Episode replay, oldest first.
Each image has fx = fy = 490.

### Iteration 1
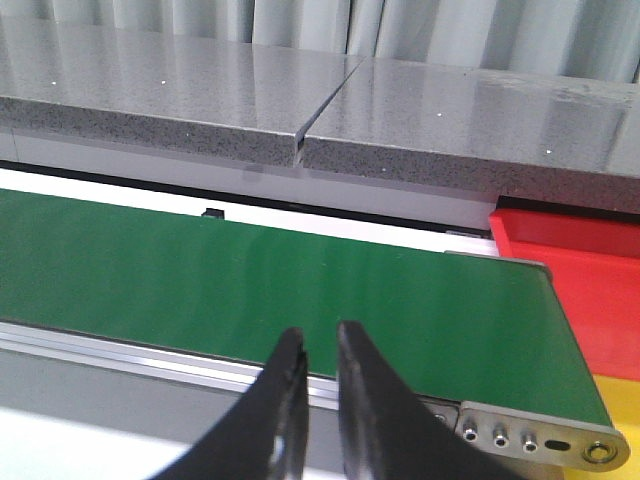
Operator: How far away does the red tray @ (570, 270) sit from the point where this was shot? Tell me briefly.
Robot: Somewhere near 19.8 inches.

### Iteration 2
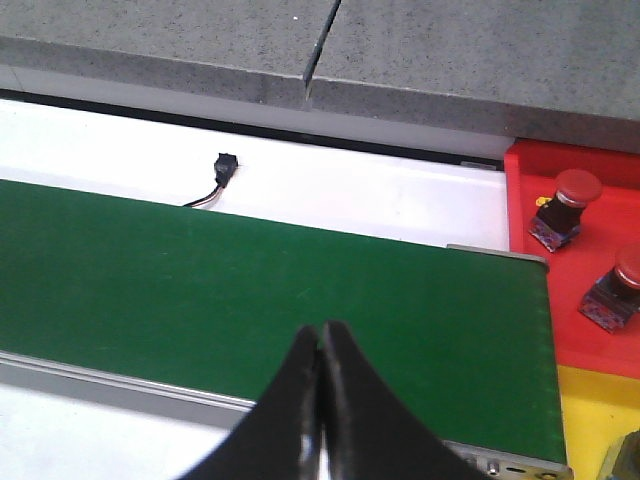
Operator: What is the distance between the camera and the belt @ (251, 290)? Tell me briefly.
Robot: Roughly 14.5 inches.
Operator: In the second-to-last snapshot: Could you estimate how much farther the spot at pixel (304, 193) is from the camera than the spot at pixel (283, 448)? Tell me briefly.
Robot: 19.7 inches more distance.

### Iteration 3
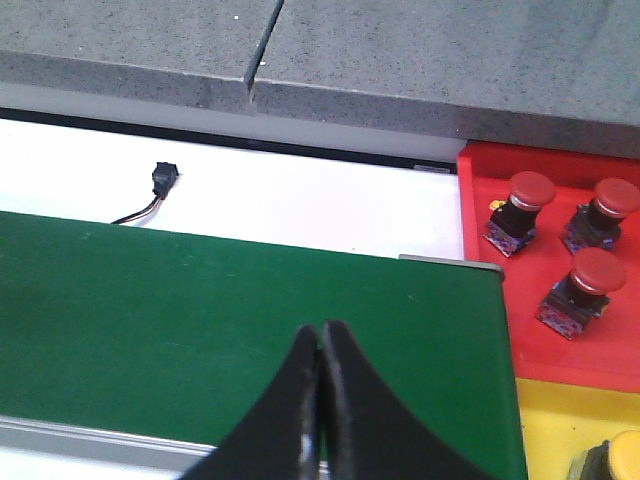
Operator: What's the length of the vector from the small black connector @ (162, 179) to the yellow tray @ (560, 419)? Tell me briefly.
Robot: Straight line: 15.8 inches.
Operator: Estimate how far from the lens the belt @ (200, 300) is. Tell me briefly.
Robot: It's roughly 13.4 inches from the lens.
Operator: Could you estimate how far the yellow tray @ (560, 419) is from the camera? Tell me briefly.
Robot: Around 14.4 inches.
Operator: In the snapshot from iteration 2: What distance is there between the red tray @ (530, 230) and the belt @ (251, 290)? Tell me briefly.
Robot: That's roughly 11.3 inches.
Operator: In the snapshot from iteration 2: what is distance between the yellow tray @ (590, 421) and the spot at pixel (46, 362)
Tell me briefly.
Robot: 15.6 inches
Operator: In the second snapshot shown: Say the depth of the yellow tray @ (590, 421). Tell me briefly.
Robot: About 14.8 inches from the camera.
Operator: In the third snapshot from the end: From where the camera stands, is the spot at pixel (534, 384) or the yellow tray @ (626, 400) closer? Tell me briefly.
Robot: The spot at pixel (534, 384).
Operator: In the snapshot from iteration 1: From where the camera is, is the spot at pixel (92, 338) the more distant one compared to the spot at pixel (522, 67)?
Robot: no
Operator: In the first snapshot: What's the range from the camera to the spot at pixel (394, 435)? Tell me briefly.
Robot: 2.7 inches.
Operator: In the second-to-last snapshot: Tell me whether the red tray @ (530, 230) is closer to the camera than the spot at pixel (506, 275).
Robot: no
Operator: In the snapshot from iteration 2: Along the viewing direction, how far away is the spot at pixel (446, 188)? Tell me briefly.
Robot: It's roughly 20.9 inches from the lens.
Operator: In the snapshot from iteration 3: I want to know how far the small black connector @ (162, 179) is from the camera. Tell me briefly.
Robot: 19.2 inches or so.
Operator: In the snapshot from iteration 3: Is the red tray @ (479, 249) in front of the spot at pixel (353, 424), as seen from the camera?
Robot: no
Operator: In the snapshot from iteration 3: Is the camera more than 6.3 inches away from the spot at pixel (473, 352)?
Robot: yes
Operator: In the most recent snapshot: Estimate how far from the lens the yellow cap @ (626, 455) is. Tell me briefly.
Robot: It's about 11.0 inches away.
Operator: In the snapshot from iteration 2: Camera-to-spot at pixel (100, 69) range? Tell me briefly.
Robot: 21.4 inches from the camera.
